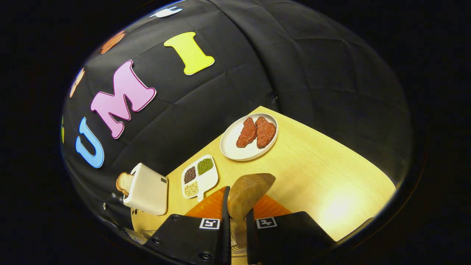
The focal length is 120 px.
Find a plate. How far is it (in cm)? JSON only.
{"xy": [239, 154], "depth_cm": 34.9}
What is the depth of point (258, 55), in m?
0.55
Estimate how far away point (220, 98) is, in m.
0.57
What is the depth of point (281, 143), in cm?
31.0
